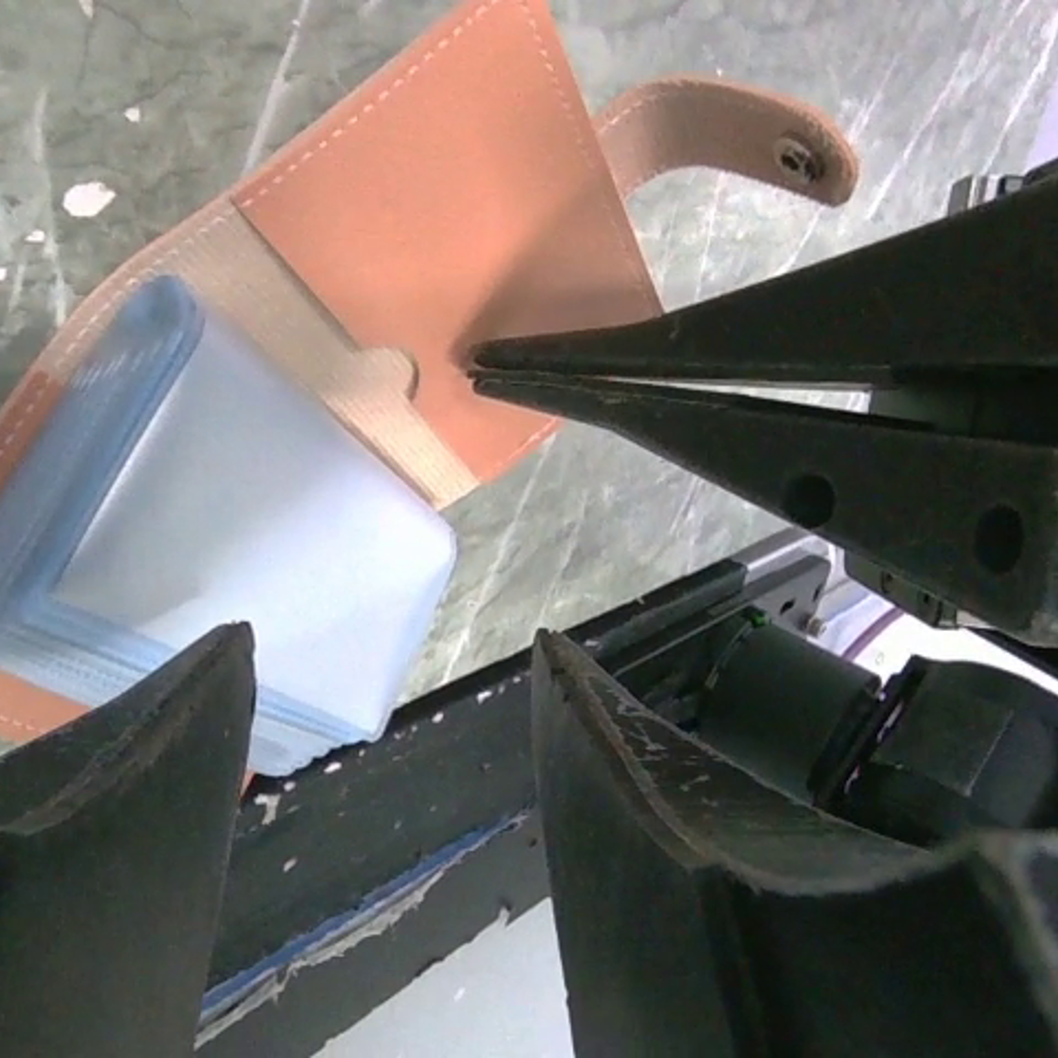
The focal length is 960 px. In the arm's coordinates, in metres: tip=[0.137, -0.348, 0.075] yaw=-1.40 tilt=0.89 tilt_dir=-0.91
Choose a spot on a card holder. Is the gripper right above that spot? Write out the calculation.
Card holder: at (422, 236)
Where the gripper would land: (236, 557)
Error right in the image ≈ 0.041 m
Error up in the image ≈ 0.051 m
Image right, in the arm's axes = (cos(yaw), sin(yaw)) = (cos(-1.40), sin(-1.40)) = (0.170, -0.985)
Image up, in the arm's axes = (-sin(yaw), cos(yaw)) = (0.985, 0.170)
Move = error right * image right + error up * image up = 0.041 * (0.170, -0.985) + 0.051 * (0.985, 0.170) = (0.057, -0.032) m
Target = tip + move = (0.137, -0.348) + (0.057, -0.032) = (0.194, -0.380) m
Distance to move = sqrt(0.057^2 + (-0.032)^2) = 0.065 m
Lined up (within 0.02 m)? 0.065 >= 0.02, so no
